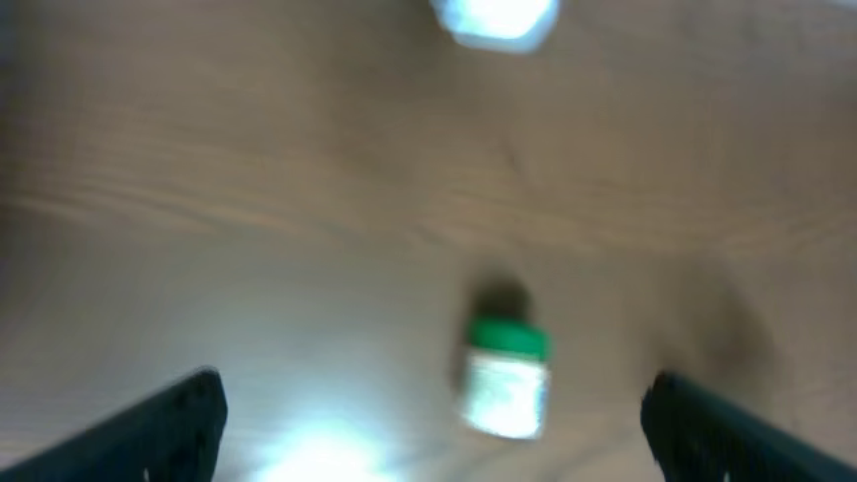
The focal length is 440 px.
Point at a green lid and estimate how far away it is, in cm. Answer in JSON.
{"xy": [504, 335], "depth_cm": 35.4}
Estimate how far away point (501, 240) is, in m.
0.414
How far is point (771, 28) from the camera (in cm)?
51.7
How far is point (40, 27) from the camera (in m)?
0.332
